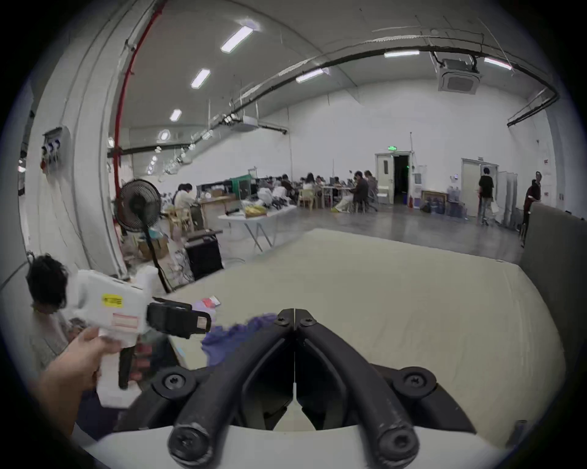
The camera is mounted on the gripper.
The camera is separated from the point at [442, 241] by 2.5 m.
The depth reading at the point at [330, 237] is 1.4 m.
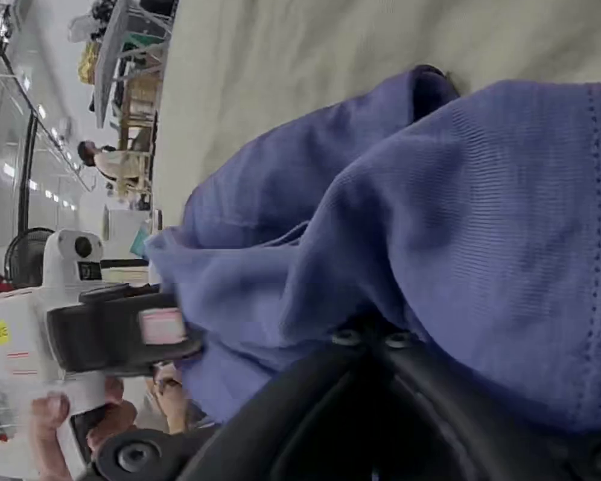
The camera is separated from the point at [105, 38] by 1.0 m.
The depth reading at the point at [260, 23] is 0.2 m.
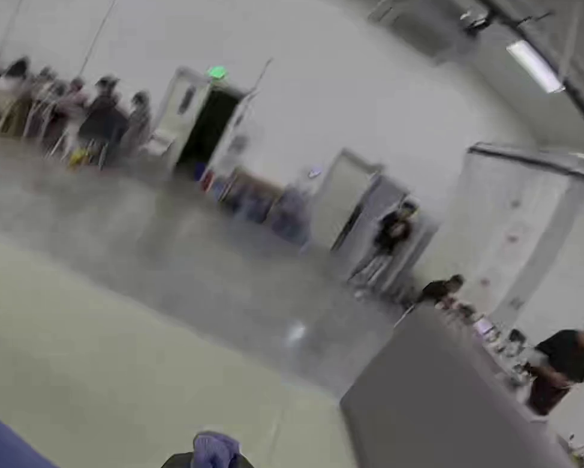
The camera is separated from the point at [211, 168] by 6.5 m.
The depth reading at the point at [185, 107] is 6.3 m.
